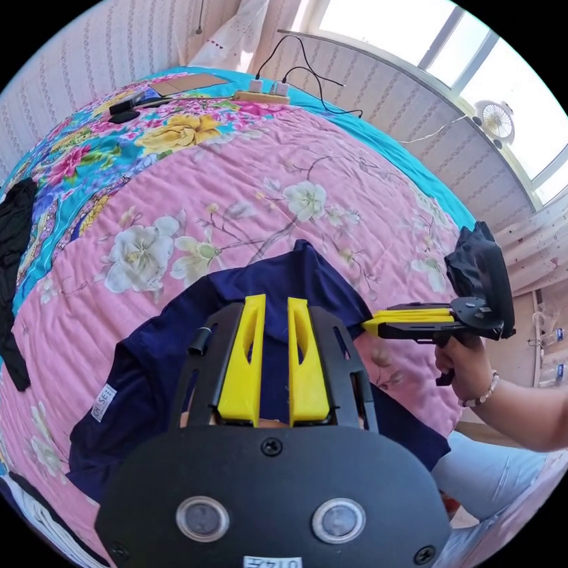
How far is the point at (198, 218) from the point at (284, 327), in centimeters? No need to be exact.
21
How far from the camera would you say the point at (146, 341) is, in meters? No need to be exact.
0.19
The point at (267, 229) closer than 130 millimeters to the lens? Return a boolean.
False
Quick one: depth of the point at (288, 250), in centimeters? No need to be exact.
30
